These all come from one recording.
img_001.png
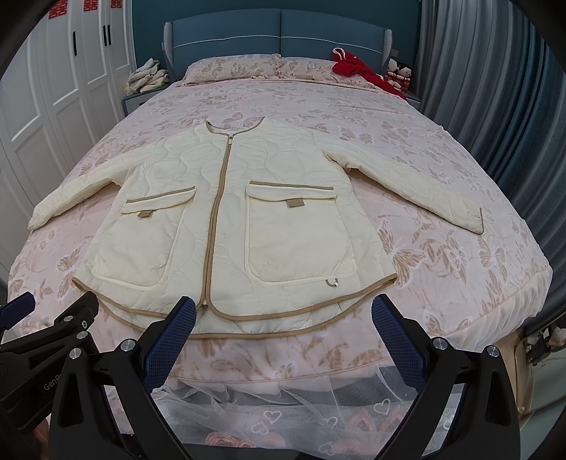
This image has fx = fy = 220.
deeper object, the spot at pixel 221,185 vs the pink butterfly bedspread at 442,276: The spot at pixel 221,185.
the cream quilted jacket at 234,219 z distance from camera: 0.34 metres.
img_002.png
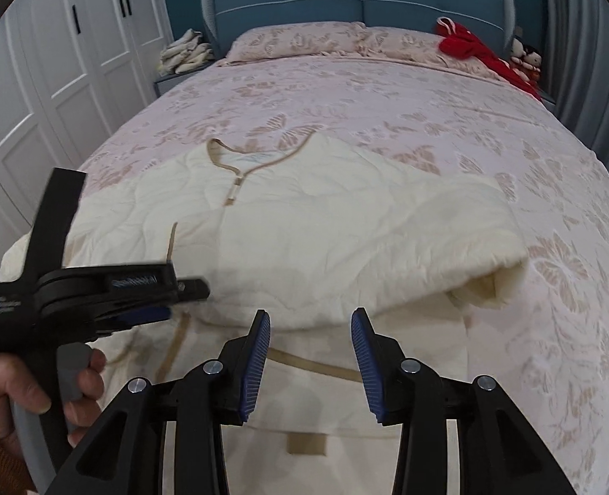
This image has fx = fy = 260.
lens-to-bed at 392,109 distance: 0.52 metres.
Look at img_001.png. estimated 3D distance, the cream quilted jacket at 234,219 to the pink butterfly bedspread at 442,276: 0.37 metres.
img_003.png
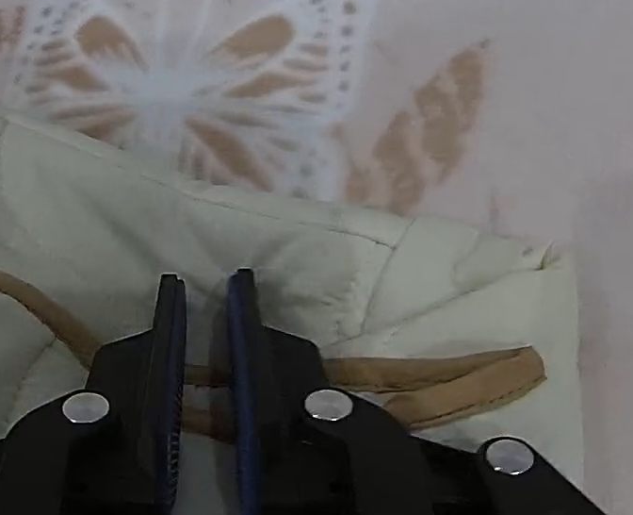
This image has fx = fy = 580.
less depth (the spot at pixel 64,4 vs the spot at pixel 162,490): The spot at pixel 162,490.
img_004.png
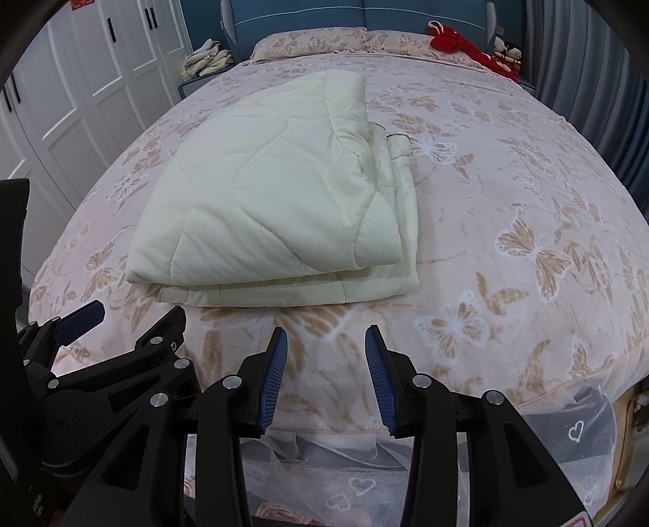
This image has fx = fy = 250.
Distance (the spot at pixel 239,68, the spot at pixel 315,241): 1.55 metres.
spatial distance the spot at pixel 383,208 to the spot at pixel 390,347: 0.11 metres.
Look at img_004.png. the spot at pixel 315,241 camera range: 0.15 metres.
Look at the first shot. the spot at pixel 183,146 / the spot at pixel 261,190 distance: 0.30 metres.
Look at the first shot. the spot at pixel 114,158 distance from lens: 0.47 metres.
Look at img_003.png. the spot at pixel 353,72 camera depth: 0.15 metres.
